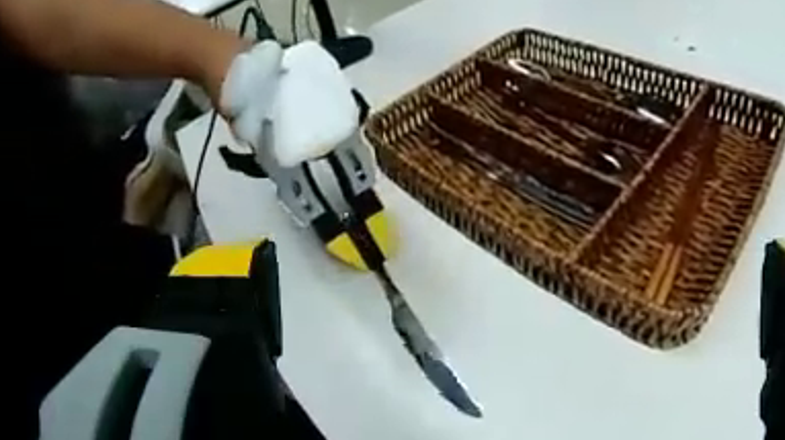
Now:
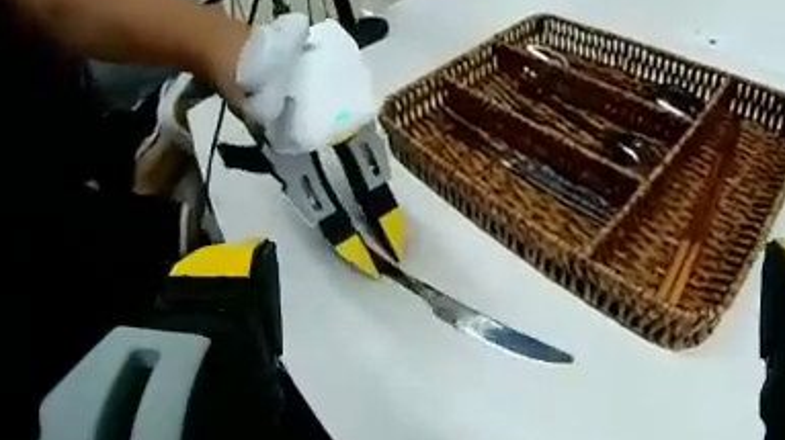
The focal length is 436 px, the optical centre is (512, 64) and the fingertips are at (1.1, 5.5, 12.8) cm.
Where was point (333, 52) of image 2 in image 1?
[315, 72]
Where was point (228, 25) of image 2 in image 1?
[221, 39]
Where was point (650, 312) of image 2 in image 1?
[637, 312]
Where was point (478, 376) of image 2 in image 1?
[470, 379]
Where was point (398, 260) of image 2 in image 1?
[388, 270]
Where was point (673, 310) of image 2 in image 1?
[659, 309]
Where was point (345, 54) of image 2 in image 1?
[327, 74]
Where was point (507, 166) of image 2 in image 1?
[493, 178]
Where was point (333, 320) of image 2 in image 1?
[329, 327]
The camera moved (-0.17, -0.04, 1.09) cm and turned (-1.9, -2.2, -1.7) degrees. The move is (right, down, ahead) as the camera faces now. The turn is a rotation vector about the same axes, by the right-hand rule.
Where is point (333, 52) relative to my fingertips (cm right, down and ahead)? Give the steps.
Match in image 1: (315, 72)
Lens distortion: small
Corrected for the turn = (315, 72) rotated by (1.9, 2.2, 1.7) degrees = (335, 52)
Shift in x = 335 - 333 = 2 px, too small to triangulate
Estimated depth: about 22.7 cm
Right of the camera: about -9.9 cm
Down from the camera: about -0.7 cm
From the fingertips = (right, down, depth) - fingertips = (-9.9, -0.7, 22.7) - (1.1, 5.5, 12.8) = (-11.0, -6.2, 9.9) cm
Between the fingers? no
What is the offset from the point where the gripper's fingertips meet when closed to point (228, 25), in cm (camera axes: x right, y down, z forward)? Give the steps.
Match in image 1: (221, 39)
Lens distortion: too large to triangulate
Estimated depth: about 26.4 cm
Right of the camera: about -20.4 cm
Down from the camera: about -2.8 cm
From the fingertips = (right, down, depth) - fingertips = (-20.4, -2.8, 26.4) - (1.1, 5.5, 12.8) = (-21.5, -8.3, 13.6) cm
Between the fingers? no
